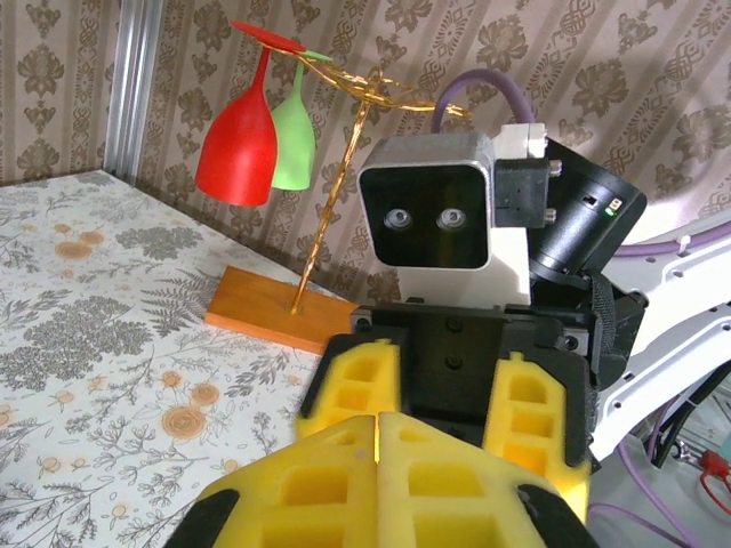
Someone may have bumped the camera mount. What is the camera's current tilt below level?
approx. 27°
